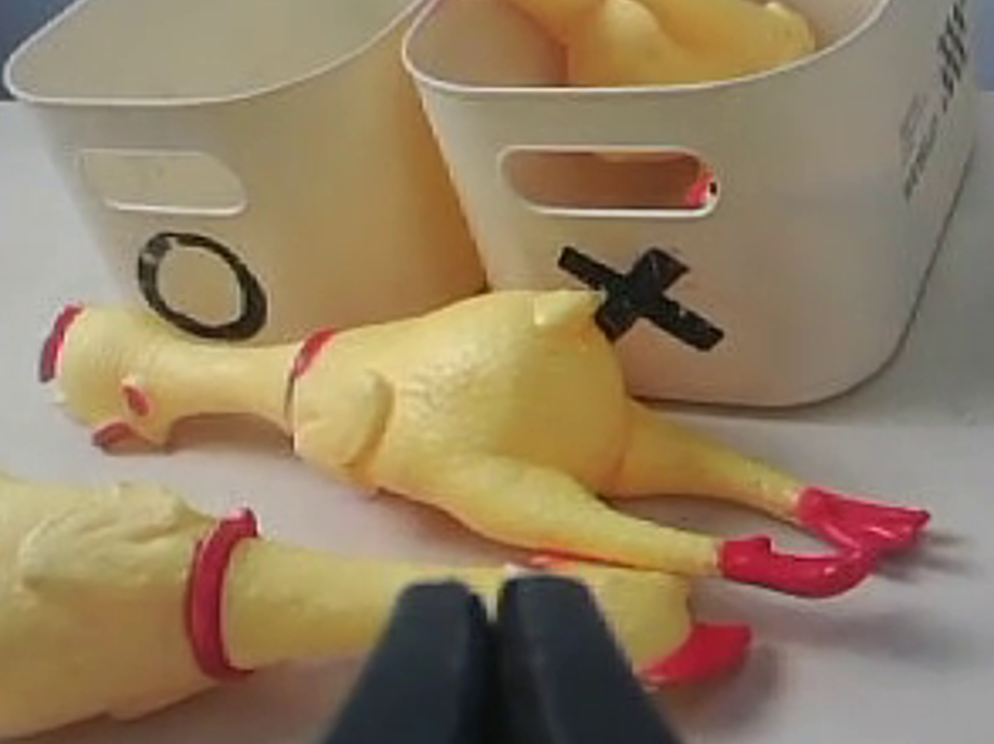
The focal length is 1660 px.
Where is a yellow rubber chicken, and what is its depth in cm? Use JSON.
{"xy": [485, 407], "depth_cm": 54.6}
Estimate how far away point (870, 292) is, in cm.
58.8
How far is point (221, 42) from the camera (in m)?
0.805
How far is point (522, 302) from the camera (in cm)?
56.4
